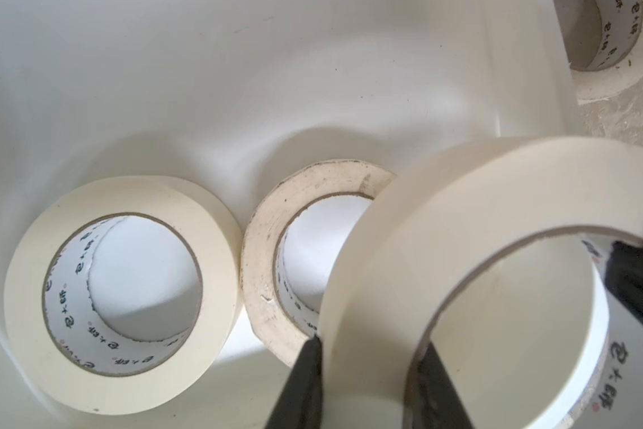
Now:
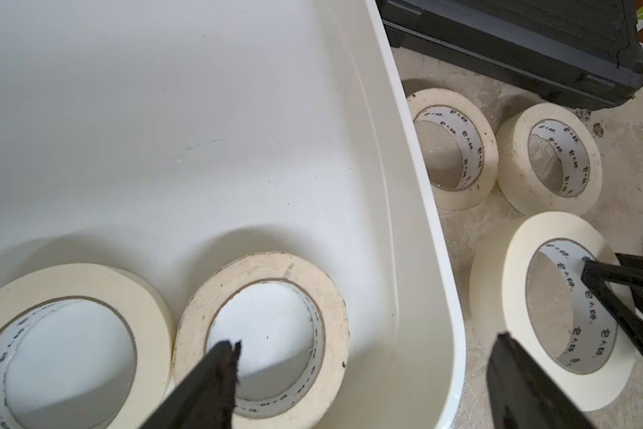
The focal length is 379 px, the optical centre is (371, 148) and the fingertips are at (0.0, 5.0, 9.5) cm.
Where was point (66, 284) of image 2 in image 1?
[117, 200]
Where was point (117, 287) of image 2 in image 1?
[171, 203]
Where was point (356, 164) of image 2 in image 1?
[449, 39]
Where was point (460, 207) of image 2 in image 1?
[599, 93]
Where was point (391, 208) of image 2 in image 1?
[500, 98]
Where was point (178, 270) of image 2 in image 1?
[242, 178]
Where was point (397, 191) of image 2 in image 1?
[511, 74]
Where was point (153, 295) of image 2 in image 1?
[212, 209]
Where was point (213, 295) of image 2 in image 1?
[277, 212]
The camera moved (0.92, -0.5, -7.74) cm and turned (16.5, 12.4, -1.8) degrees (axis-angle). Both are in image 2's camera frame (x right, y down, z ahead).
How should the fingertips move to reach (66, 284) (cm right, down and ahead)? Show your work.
Match in image 1: (117, 200)
Lens distortion: small
With the camera's turn undone = (117, 200) rotated by (-16.5, -12.4, 1.8) degrees = (-64, 332)
Parallax in x = -64 − 66 = -130 px
Pixels from centre = -64 − 371 = -435 px
Depth = (focal length × move right − pixels from centre × move ahead) ÷ parallax = (379 × 0.92 − (-435) × (-7.74)) ÷ (-130) = (348.68 − 3366.9) ÷ (-130) = -3018.22 ÷ (-130) = 23.2 cm
Right of the camera ≈ -18.7 cm
Down from the camera ≈ 7.9 cm
Offset = (right, down, depth) − fingertips = (-18.7, 7.9, 23.2) − (0.0, 5.0, 9.5) = (-18.7, 2.9, 13.7) cm
Would closing now pinch that exact spot? no
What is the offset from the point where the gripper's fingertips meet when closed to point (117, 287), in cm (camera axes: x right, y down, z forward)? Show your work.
Match in image 1: (171, 203)
Lens distortion: small
With the camera's turn undone = (171, 203) rotated by (-16.5, -12.4, 1.8) degrees = (18, 334)
Parallax in x = 18 − 117 = -99 px
Pixels from centre = 18 − 371 = -353 px
Depth = (focal length × move right − pixels from centre × move ahead) ÷ parallax = (379 × 0.92 − (-353) × (-7.74)) ÷ (-99) = (348.68 − 2732.22) ÷ (-99) = -2383.54 ÷ (-99) = 24.1 cm
Right of the camera ≈ -16.1 cm
Down from the camera ≈ 8.3 cm
Offset = (right, down, depth) − fingertips = (-16.1, 8.3, 24.1) − (0.0, 5.0, 9.5) = (-16.1, 3.3, 14.6) cm
Would closing now pinch that exact spot? no
